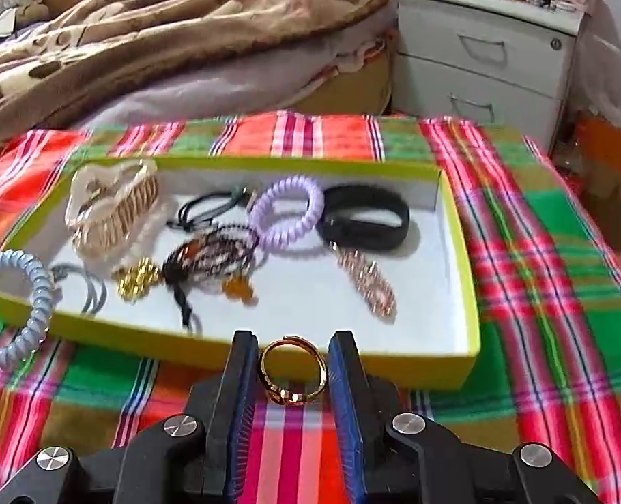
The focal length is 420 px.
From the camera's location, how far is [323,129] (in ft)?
1.194

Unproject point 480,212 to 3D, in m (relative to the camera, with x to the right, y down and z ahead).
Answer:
(0.123, -0.028, 0.285)

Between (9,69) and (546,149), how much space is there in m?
1.256

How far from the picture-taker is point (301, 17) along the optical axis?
2.449ft

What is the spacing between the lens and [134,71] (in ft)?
1.818

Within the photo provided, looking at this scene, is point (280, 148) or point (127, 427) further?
point (280, 148)

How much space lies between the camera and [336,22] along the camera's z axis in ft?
2.320

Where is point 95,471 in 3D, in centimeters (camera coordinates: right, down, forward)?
(-4.1, 4.4, 6.7)

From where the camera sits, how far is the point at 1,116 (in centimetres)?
46.7

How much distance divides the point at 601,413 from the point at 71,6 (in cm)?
242.3

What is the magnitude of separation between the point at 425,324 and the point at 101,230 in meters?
0.203

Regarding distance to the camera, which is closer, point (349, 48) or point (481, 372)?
point (481, 372)

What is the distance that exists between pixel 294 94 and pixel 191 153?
458 millimetres

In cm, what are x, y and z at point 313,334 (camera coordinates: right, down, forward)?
(0.2, 4.3, 21.6)

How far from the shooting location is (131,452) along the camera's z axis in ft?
0.221

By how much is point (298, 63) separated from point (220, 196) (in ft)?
1.632

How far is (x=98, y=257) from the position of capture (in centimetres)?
24.9

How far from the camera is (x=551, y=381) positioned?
188 millimetres

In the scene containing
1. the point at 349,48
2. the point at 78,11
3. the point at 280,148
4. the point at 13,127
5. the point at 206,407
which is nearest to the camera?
the point at 206,407

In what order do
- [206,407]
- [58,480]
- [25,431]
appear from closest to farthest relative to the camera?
[58,480], [206,407], [25,431]

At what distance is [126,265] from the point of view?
0.822 ft

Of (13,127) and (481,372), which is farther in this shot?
(13,127)
